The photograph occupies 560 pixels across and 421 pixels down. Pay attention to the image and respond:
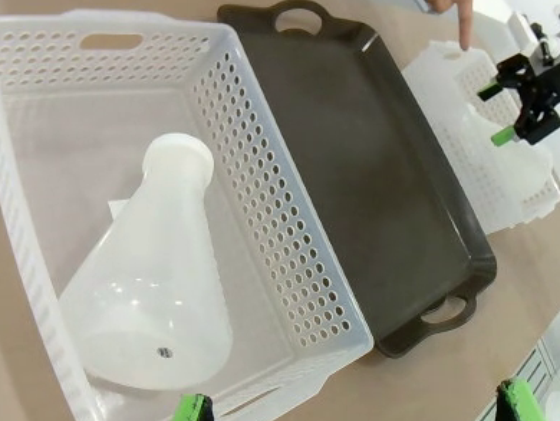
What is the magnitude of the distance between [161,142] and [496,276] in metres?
0.51

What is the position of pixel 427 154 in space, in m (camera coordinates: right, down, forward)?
(0.192, -0.076, 0.665)

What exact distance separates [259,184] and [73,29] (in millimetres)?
186

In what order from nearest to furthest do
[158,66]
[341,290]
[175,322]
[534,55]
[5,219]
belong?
[175,322]
[5,219]
[341,290]
[158,66]
[534,55]

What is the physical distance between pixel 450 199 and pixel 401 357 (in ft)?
0.83

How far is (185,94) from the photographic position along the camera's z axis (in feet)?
1.50

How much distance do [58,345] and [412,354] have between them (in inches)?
14.18

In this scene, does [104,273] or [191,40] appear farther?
[191,40]

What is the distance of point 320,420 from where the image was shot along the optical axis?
15.83 inches

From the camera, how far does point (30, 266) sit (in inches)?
10.43

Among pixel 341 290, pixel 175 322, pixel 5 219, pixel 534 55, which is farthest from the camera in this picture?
pixel 534 55

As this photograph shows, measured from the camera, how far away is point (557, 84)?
602 millimetres

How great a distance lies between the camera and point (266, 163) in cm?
40.7

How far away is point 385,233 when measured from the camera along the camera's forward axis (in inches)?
21.61

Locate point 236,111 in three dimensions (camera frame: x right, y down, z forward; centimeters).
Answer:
(-3.7, -8.1, 42.1)

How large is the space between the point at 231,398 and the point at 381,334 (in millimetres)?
182

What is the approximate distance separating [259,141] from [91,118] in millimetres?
135

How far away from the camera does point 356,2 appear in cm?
75.6

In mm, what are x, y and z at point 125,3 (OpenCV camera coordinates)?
(-151, -199, 462)

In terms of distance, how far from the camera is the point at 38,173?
34.4 cm

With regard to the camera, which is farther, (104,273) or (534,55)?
(534,55)

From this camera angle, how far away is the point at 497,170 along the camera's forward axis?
672 mm

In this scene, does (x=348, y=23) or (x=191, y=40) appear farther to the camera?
(x=348, y=23)
